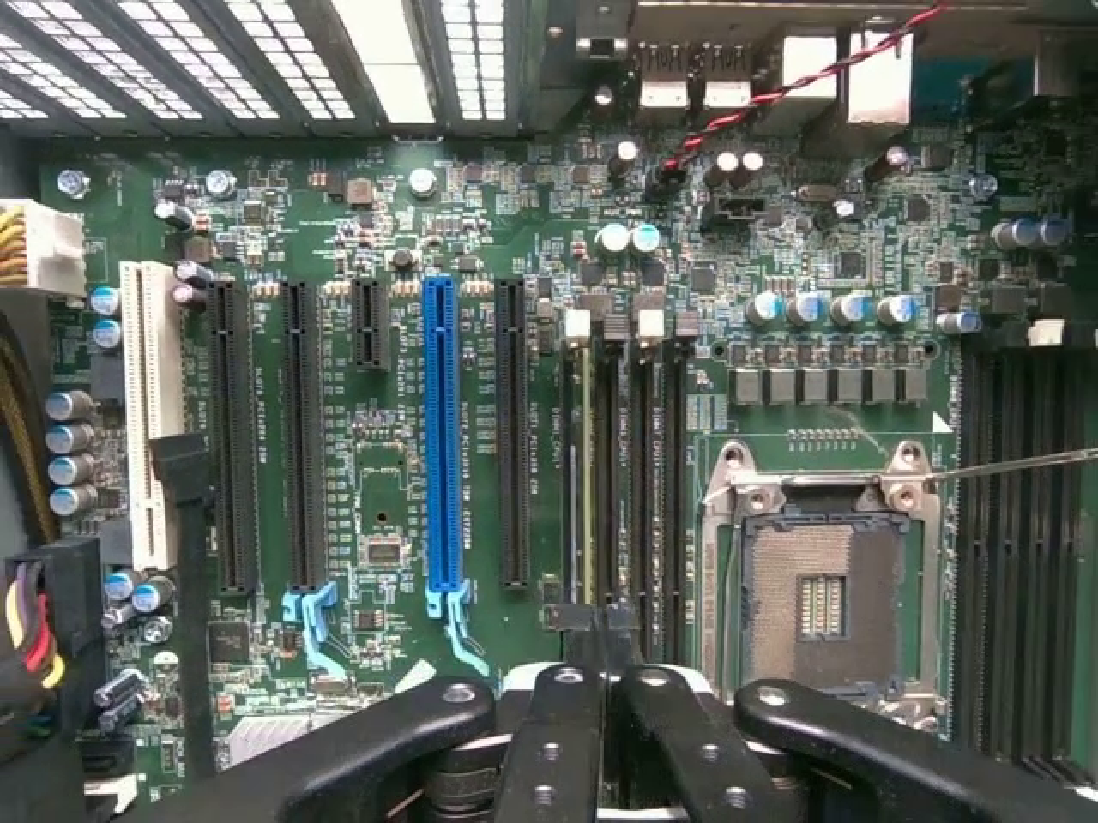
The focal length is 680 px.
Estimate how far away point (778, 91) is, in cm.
16.4
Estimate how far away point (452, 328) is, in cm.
19.4
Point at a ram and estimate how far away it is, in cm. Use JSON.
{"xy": [584, 465], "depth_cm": 20.4}
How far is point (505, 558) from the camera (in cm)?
20.1
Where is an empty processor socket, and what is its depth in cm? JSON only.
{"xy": [822, 592], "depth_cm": 21.1}
